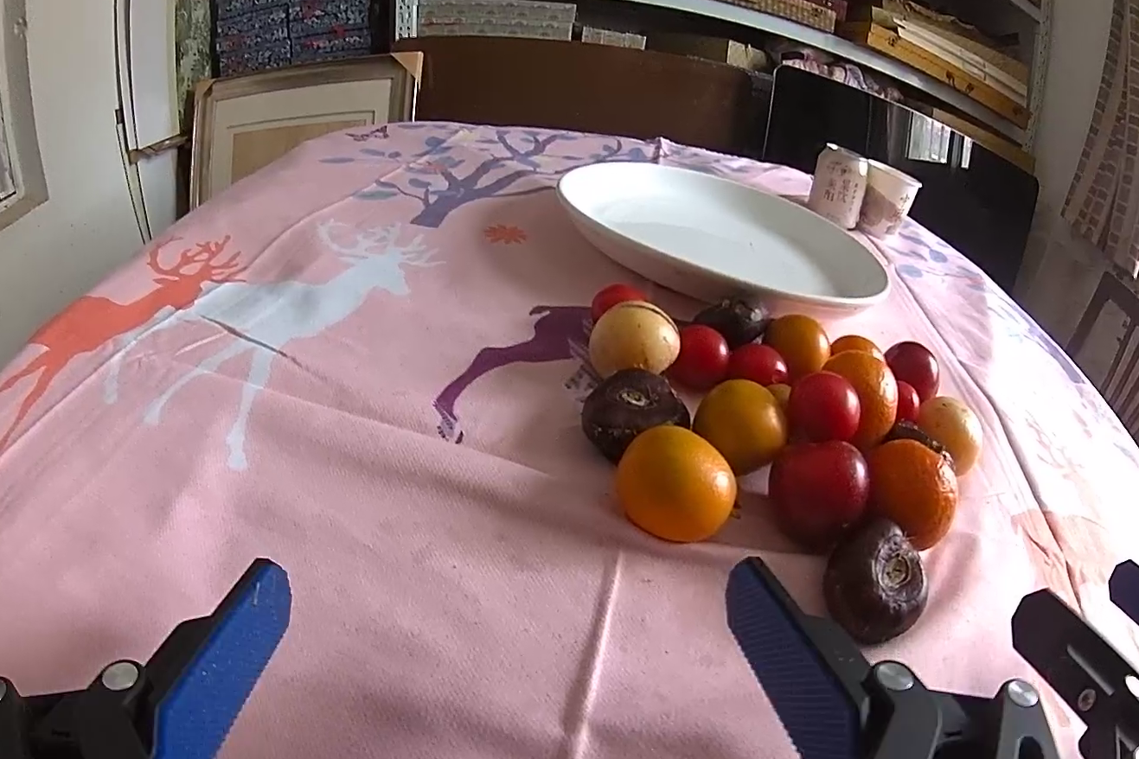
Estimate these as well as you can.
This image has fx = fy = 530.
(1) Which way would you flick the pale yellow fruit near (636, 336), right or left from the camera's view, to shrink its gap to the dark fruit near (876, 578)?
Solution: right
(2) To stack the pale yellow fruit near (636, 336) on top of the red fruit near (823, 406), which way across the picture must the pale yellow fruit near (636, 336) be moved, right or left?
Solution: right
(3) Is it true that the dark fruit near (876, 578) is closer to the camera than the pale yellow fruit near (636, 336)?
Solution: yes
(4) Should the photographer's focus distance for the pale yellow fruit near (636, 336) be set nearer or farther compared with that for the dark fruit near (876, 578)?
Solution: farther
